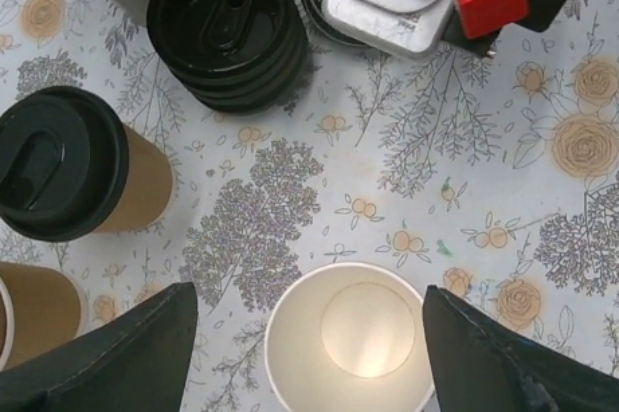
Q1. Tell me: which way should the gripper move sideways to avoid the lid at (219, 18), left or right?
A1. right

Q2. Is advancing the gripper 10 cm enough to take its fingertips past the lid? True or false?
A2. false

